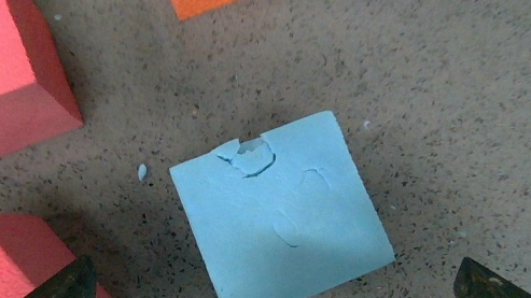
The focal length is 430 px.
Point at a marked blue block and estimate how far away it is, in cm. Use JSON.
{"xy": [287, 225], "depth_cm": 14.4}
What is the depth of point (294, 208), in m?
0.14
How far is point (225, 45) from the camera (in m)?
0.21
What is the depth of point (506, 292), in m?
0.09
